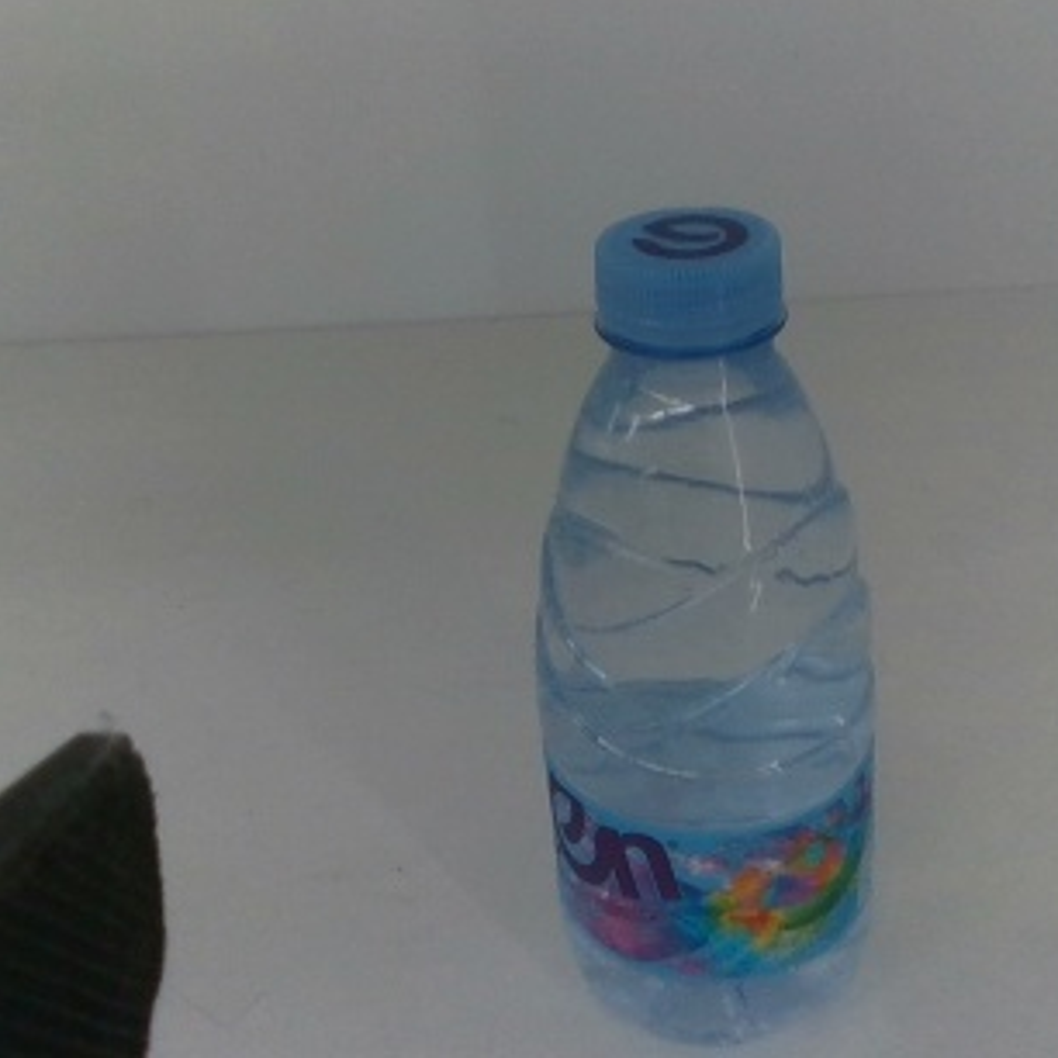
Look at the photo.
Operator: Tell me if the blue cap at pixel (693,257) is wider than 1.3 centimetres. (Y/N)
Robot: Y
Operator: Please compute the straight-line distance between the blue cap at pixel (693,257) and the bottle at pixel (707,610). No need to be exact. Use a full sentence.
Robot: The direct distance between the blue cap at pixel (693,257) and the bottle at pixel (707,610) works out to 6 centimetres.
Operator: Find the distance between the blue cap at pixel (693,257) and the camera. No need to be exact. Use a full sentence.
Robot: Judging by eye, the blue cap at pixel (693,257) is 25 centimetres from the camera.
